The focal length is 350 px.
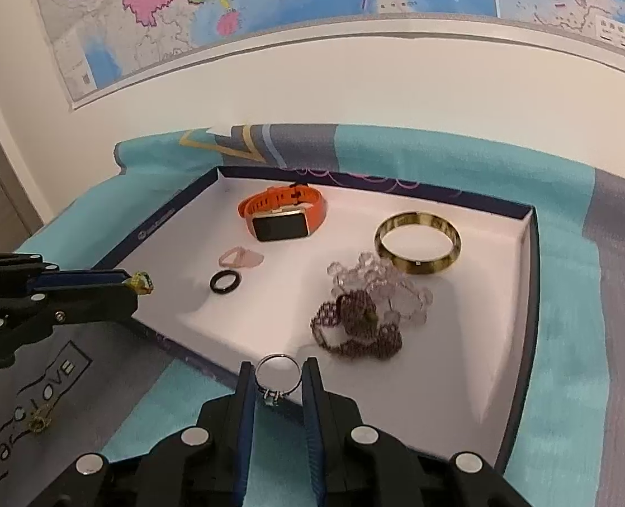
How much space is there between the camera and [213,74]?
0.38 m

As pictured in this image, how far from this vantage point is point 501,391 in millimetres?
143

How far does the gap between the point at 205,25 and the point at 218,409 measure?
412mm

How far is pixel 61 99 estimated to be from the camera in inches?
22.66

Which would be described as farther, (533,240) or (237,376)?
(533,240)

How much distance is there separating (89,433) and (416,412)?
189mm

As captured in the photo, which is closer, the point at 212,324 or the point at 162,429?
the point at 162,429

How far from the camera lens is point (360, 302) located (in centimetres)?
17.9

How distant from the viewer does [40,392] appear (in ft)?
0.59

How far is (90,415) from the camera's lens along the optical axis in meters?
0.17

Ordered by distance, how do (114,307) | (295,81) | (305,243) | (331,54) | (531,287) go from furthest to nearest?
(295,81) → (331,54) → (305,243) → (531,287) → (114,307)

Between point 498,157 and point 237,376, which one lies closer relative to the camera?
point 237,376

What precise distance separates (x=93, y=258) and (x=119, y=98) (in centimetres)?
34.6

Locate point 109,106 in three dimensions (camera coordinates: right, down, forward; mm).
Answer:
(-360, -283, 510)

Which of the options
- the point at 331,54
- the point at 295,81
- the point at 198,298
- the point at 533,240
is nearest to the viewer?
the point at 533,240

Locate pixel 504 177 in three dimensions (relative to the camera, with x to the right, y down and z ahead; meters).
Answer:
(0.169, -0.070, 0.262)

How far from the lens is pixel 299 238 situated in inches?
10.38

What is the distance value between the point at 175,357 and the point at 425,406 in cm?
14.5

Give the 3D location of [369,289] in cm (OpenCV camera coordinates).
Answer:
(3.5, 2.1, 20.5)

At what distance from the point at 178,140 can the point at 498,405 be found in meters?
0.48

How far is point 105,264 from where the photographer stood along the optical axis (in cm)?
24.6

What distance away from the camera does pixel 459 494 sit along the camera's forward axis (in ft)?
0.18

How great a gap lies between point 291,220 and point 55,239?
1.146 feet
